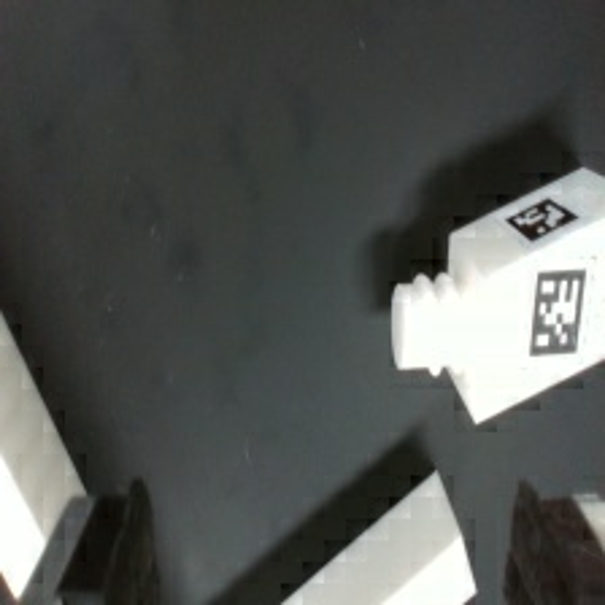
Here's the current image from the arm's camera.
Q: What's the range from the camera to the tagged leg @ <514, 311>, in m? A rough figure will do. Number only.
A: 0.17
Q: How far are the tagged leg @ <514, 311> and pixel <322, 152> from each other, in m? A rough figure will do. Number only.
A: 0.08
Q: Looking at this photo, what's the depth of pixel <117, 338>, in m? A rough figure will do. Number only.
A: 0.19
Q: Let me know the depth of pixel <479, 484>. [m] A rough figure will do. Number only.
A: 0.22
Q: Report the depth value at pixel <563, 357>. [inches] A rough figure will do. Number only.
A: 7
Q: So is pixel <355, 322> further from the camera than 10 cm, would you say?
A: yep
